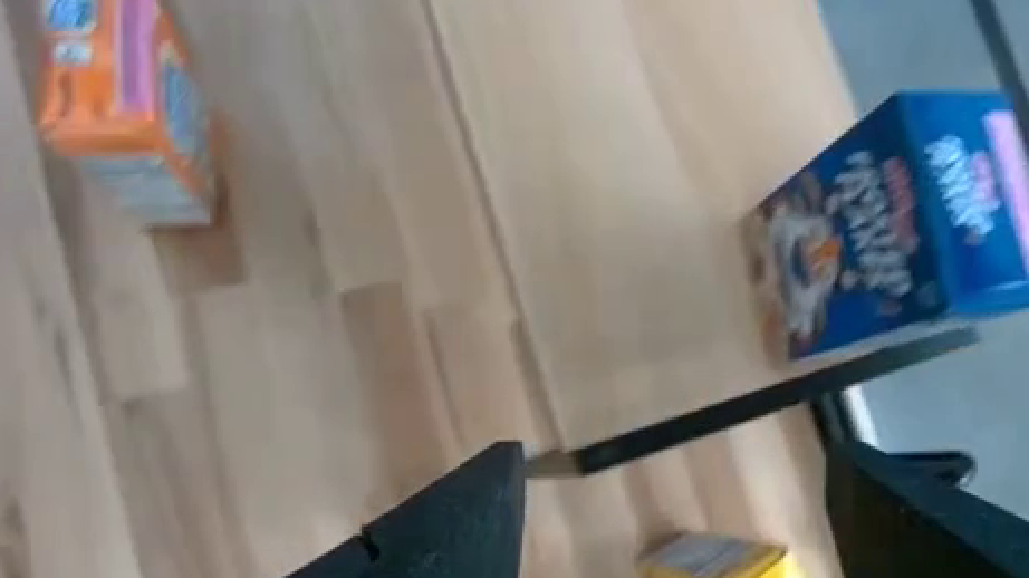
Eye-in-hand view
Starting from the middle of the photo, should the arm slide left or right to touch the small blue cardboard cereal box at (893,235)? right
Taking max over x of the image's centre point and the orange box at (123,119), which would be picked, the object or the centre? the centre
